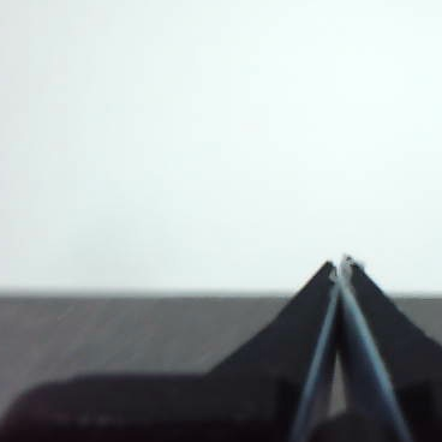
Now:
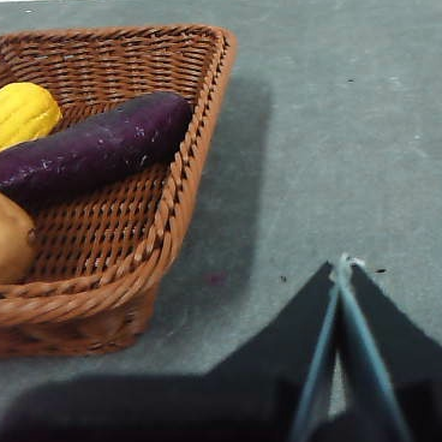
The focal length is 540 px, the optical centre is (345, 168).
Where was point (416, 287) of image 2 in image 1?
out of view
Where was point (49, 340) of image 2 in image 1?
out of view
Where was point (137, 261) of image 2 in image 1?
out of view
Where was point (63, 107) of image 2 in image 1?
out of view
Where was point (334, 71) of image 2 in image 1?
hidden
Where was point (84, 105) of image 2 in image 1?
out of view
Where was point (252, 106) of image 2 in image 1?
out of view
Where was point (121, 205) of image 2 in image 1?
out of view
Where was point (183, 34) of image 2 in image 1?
hidden
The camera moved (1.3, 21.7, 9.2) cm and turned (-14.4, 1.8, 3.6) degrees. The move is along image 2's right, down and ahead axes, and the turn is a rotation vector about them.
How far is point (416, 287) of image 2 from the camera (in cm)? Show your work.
Match in image 1: out of view, so can't triangulate
Depth ≈ 28.8 cm
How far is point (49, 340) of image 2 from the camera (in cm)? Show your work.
Match in image 1: out of view, so can't triangulate
Depth ≈ 23.2 cm
